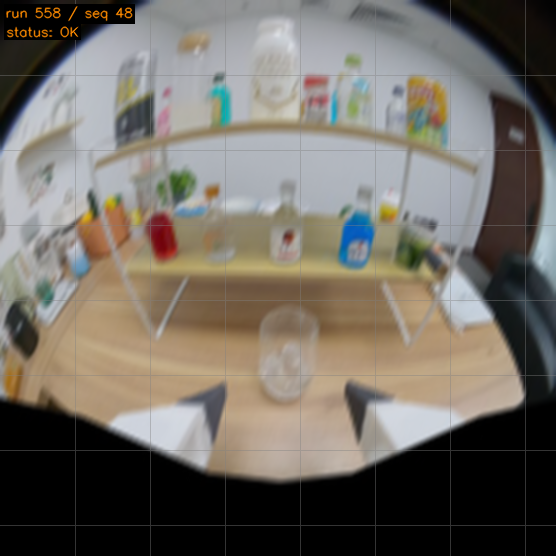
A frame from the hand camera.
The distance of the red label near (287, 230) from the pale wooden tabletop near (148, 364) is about 32.3cm.
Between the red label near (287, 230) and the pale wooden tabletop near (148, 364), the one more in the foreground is the red label.
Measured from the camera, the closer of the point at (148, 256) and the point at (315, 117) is the point at (148, 256).
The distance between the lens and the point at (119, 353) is 33.3cm.
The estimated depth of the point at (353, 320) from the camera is 41.4cm.
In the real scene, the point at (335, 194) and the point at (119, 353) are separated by 207.1cm, point to point.
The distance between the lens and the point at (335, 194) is 197.4cm.
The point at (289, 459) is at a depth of 21.7cm.
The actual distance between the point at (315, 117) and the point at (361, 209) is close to 184.3cm.
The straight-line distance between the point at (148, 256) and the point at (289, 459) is 35.5cm.
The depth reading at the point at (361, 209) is 24.3cm.
